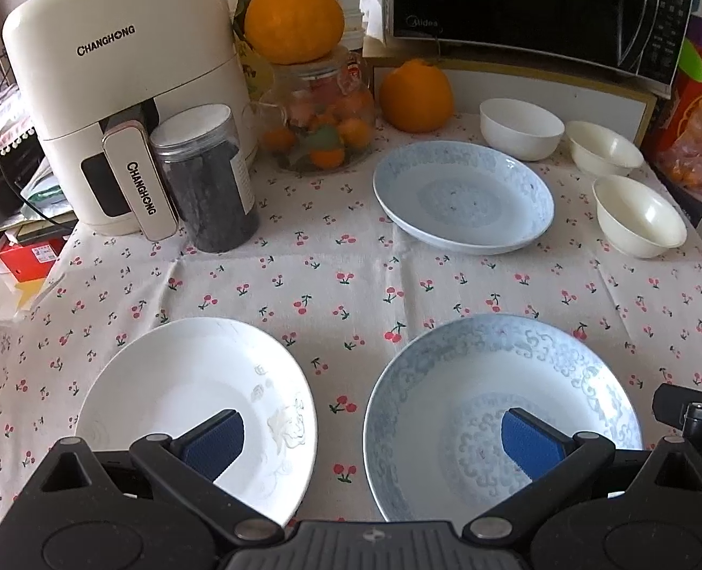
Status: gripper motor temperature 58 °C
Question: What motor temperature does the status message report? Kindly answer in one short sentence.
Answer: The reported gripper motor temperature is 58 °C.

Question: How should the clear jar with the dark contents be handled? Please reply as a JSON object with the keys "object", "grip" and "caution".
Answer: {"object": "clear jar with dark contents", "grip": "Grasp the sides of the body firmly but gently and keep it upright.", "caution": "Do not lift it by the lid, and avoid striking the appliance beside it."}

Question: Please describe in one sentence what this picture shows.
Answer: The picture shows a gripper above a table covered with a cherry-print cloth, on which there are plates, small bowls, jars, orange fruit and kitchen appliances.

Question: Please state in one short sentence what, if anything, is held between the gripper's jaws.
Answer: The gripper's jaws are open and hold nothing.

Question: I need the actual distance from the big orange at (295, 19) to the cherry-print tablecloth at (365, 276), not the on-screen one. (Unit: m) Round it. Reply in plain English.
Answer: 0.24 metres

